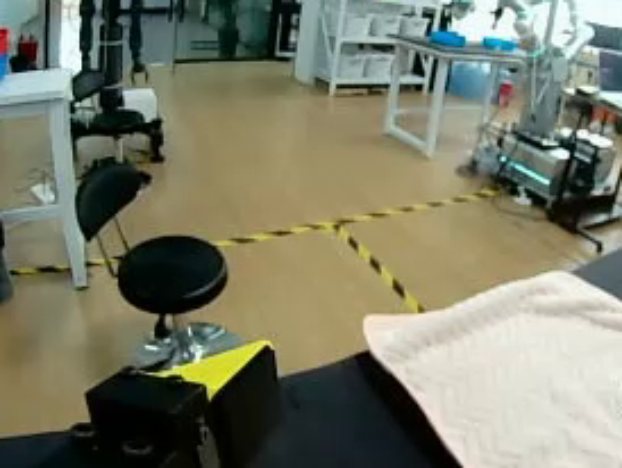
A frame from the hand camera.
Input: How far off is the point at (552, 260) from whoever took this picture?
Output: 2.01 m
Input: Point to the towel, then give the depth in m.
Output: (586, 457), 0.33 m
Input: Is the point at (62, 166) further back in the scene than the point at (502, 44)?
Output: nope
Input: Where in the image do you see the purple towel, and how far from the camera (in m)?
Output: purple towel not visible
